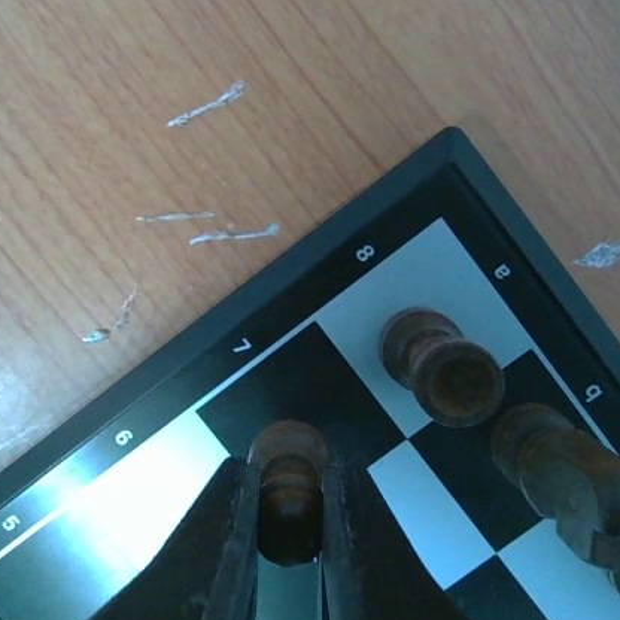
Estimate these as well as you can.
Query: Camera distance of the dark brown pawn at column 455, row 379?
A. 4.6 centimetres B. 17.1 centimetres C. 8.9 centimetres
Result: C.
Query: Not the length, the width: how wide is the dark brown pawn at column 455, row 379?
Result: 1.2 centimetres
